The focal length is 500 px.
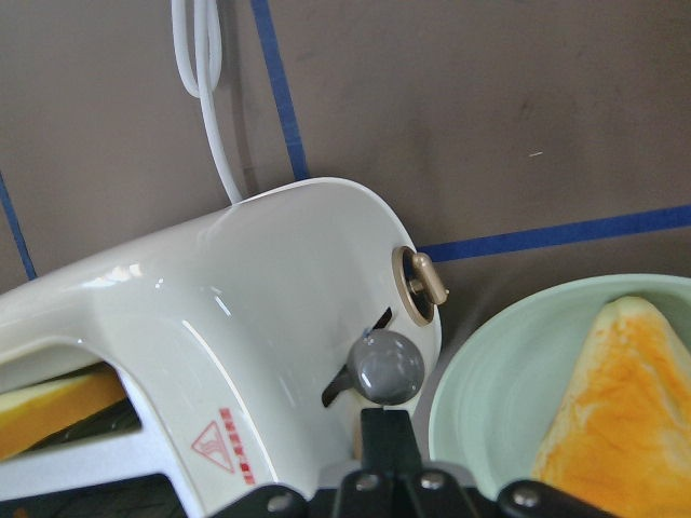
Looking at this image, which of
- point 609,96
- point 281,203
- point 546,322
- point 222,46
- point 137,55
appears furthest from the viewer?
point 137,55

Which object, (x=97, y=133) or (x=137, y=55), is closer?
(x=137, y=55)

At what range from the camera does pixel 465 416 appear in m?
0.288

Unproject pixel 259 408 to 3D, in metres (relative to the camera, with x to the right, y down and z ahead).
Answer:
(-0.026, 0.043, 0.139)

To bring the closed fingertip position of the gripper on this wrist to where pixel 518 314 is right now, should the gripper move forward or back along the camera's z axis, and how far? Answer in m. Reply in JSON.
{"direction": "forward", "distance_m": 0.090}

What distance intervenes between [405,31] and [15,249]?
1.108ft

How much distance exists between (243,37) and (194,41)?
2.7 cm

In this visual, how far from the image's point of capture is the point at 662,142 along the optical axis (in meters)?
0.228

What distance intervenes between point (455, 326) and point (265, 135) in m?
0.156

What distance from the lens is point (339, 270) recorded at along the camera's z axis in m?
0.187

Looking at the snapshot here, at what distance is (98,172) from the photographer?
340mm

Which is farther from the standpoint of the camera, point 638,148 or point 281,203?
point 638,148

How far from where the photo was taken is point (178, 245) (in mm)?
152

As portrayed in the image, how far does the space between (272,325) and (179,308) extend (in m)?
0.027

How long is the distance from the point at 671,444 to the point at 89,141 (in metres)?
0.374

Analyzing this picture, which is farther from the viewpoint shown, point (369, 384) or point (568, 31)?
point (568, 31)

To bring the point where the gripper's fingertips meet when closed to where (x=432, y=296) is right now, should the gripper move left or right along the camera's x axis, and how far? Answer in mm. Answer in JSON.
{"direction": "right", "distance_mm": 27}

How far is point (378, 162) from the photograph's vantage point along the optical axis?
10.81 inches

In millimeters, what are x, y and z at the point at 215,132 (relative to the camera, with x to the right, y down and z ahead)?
(-77, -70, 283)

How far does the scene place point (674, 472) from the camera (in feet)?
0.707

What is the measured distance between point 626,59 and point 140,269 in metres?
0.222

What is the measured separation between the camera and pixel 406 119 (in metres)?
0.263

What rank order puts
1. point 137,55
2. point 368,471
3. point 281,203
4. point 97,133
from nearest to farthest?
point 368,471 → point 281,203 → point 137,55 → point 97,133

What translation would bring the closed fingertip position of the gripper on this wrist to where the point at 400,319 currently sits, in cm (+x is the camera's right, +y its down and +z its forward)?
(1.0, -3.3, 5.2)

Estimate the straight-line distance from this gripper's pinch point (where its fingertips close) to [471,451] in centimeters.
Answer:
15.7

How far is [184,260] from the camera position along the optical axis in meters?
0.145

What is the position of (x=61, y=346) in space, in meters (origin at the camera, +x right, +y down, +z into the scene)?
(-0.094, 0.030, 0.161)
